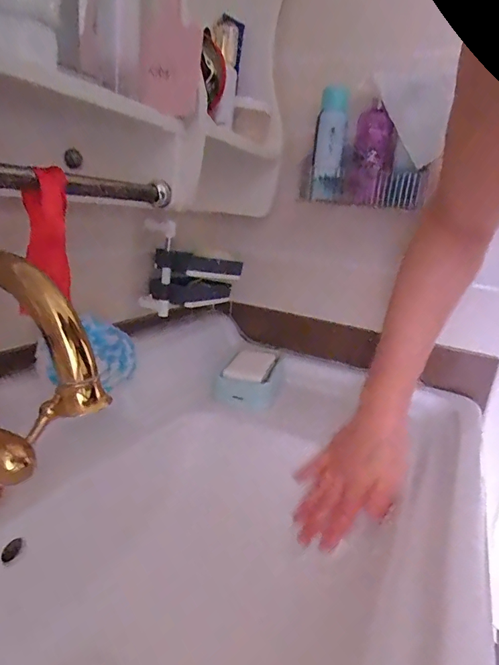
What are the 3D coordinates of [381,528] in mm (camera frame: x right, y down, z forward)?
(130, 194, 417)

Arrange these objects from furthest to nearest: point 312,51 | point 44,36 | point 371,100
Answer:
point 312,51 > point 371,100 > point 44,36

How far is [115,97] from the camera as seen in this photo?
0.419 m

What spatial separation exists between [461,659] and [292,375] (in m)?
0.426

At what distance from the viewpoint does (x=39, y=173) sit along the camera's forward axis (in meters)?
0.344

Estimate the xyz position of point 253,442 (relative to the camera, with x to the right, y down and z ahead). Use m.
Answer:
(0.006, 0.143, 0.546)

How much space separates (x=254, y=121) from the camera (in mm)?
599

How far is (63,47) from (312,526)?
20.24 inches

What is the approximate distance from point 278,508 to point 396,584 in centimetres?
17.1

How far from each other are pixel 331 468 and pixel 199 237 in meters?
0.381

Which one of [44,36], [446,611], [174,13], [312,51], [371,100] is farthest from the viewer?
[312,51]

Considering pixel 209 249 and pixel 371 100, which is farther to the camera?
pixel 209 249

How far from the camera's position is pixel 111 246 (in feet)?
1.791

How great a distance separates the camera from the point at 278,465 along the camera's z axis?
1.715 ft

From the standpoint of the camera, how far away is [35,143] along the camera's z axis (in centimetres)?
38.5

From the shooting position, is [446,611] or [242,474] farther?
[242,474]

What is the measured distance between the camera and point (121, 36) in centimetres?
40.4

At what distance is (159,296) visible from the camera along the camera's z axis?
23.59 inches

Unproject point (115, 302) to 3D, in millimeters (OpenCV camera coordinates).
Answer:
(-188, -42, 590)

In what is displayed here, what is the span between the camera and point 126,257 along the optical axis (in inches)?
22.65

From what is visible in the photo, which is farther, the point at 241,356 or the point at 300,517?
the point at 241,356

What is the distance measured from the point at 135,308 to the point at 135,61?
315 mm

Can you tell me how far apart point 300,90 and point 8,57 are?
47.3 cm
